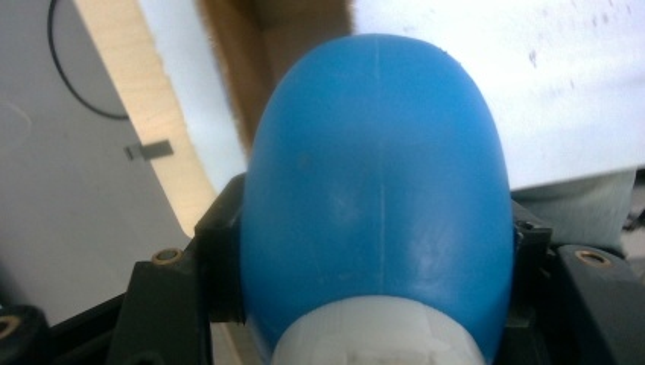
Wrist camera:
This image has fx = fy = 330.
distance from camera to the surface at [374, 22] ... 35.7 cm.
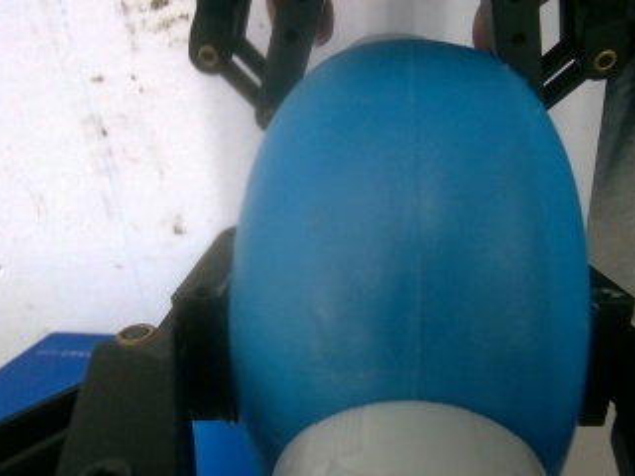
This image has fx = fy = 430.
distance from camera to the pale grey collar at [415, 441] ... 5.5 cm.
